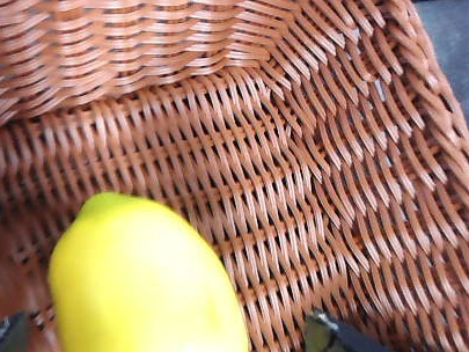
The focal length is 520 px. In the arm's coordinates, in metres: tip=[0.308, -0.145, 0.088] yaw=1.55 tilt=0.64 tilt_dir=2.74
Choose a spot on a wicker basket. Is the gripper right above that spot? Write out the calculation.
Wicker basket: at (276, 117)
Spot straight below the gripper: (154, 329)
Error right in the picture: about 0.068 m
Error up in the picture: about 0.093 m
Picture right, in the arm's axes = (cos(yaw), sin(yaw)) = (cos(1.55), sin(1.55)) = (0.021, 1.000)
Picture up, in the arm's axes = (-sin(yaw), cos(yaw)) = (-1.000, 0.021)
Move = error right * picture right + error up * picture up = 0.068 * (0.021, 1.000) + 0.093 * (-1.000, 0.021) = (-0.092, 0.070) m
New position = tip + move = (0.308, -0.145) + (-0.092, 0.070) = (0.216, -0.075) m
Distance to move = sqrt((-0.092)^2 + 0.070^2) = 0.116 m
Lined up (within 0.02 m)? 0.116 >= 0.02, so no
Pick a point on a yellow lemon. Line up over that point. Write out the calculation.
Yellow lemon: at (149, 319)
Spot straight below the gripper: (154, 329)
Error right in the picture: about -0.001 m
Error up in the picture: about 0.003 m
Picture right, in the arm's axes = (cos(yaw), sin(yaw)) = (cos(1.55), sin(1.55)) = (0.021, 1.000)
Picture up, in the arm's axes = (-sin(yaw), cos(yaw)) = (-1.000, 0.021)
Move = error right * picture right + error up * picture up = -0.001 * (0.021, 1.000) + 0.003 * (-1.000, 0.021) = (-0.003, -0.001) m
New position = tip + move = (0.308, -0.145) + (-0.003, -0.001) = (0.305, -0.146) m
Distance to move = sqrt((-0.003)^2 + (-0.001)^2) = 0.003 m
Already lined up (within 0.02 m)? 0.003 < 0.02, so yes
